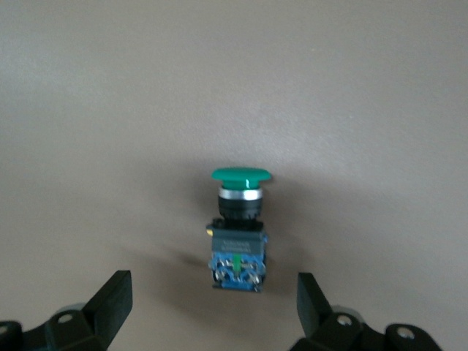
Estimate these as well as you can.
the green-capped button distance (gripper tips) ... 60mm
